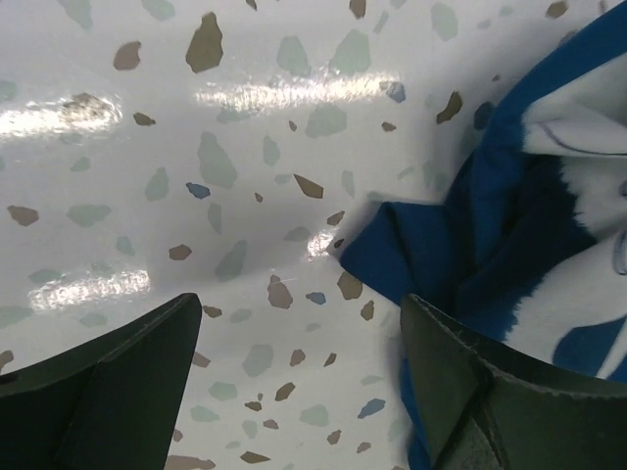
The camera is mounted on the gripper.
Of the two, the spot at pixel (453,322) and the spot at pixel (561,28), the farther is the spot at pixel (561,28).
Straight-line distance, the spot at pixel (561,28) to the spot at pixel (107,182): 24.9 centimeters.
The depth of the spot at pixel (166,432) is 11.2 centimeters.
The camera's distance to the spot at pixel (70,455) comes out to 6.9 centimeters.
Judging by eye, the spot at pixel (173,337) is 11.8 centimeters from the camera.
The spot at pixel (107,182) is at a depth of 16.8 centimeters.
The straight-line distance between the spot at pixel (173,337) and the spot at pixel (70,455) is 5.0 centimeters.
